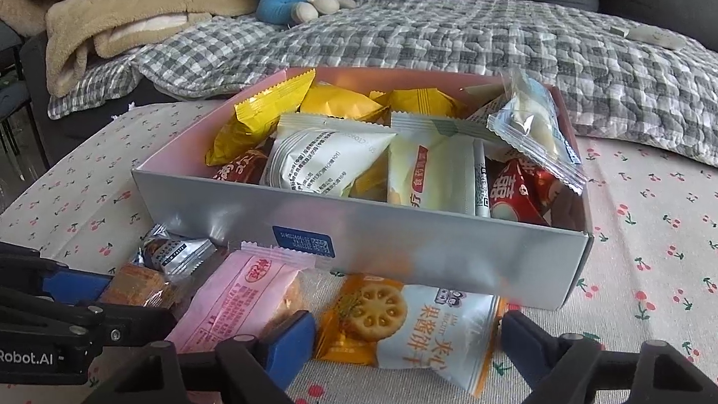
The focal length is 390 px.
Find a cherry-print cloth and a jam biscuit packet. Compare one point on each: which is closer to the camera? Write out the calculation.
Cherry-print cloth: pixel (693, 263), depth: about 18.1 cm
Jam biscuit packet: pixel (383, 323), depth: about 14.5 cm
Compare the depths: 14.5 < 18.1
Closer to the camera: jam biscuit packet
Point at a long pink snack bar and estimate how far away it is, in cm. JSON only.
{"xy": [240, 300], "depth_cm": 13.4}
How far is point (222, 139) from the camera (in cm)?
23.6
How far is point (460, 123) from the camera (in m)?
0.192
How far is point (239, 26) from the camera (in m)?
0.535
